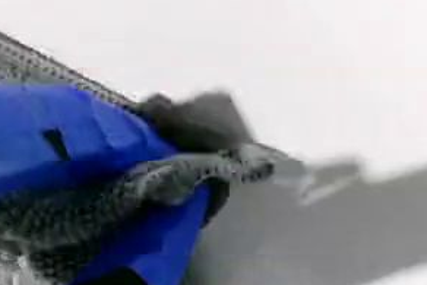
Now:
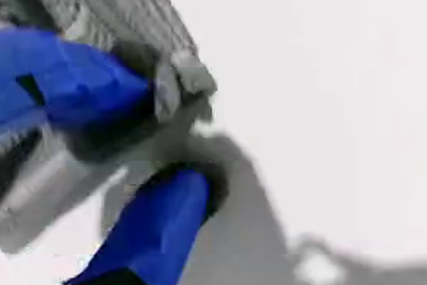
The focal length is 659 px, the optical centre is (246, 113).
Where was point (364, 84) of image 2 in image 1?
out of view
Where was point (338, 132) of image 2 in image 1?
out of view
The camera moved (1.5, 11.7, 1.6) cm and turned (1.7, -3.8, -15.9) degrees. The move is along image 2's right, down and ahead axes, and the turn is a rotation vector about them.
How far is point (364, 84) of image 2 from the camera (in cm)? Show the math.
Same point in image 1: out of view, so can't triangulate
Estimated depth ~ 13.1 cm
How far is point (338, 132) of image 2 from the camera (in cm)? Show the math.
Same point in image 1: out of view, so can't triangulate
Estimated depth ~ 13.6 cm
